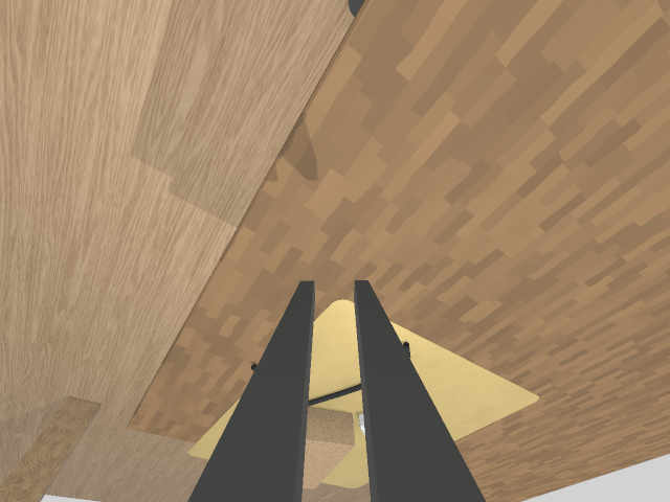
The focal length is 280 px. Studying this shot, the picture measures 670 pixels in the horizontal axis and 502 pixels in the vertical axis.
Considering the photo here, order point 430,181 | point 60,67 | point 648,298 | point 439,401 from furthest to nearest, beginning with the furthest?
point 60,67, point 439,401, point 648,298, point 430,181

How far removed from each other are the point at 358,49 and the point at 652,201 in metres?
0.256

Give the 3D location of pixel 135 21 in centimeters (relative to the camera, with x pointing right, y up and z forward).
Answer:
(-56.7, 65.3, 79.4)

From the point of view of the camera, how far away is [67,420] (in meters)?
1.787

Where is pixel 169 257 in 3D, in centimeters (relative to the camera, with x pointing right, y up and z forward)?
(-74.9, -3.1, 126.0)

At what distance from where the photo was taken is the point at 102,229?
3.831 ft

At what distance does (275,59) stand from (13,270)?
59.50 inches

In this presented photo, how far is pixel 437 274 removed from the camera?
25.6 centimetres

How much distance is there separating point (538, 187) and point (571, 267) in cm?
10.0

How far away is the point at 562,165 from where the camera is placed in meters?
0.201

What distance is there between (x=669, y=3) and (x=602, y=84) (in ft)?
0.134

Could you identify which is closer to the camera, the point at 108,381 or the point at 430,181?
the point at 430,181

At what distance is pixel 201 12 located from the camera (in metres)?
0.787

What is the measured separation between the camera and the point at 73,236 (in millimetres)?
1183

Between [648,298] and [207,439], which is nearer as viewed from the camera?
[648,298]

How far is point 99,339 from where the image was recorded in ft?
5.114

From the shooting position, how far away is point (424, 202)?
0.214m
